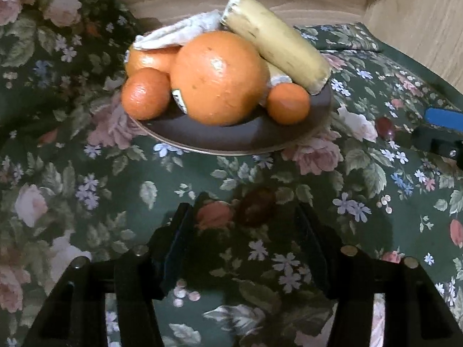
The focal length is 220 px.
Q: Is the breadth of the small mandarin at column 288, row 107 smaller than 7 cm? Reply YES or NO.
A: YES.
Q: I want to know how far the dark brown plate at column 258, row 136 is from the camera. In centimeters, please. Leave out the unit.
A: 15.6
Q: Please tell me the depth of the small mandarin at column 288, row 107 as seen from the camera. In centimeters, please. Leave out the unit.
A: 15.3
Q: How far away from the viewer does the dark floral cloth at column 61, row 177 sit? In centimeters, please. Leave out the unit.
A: 12.5
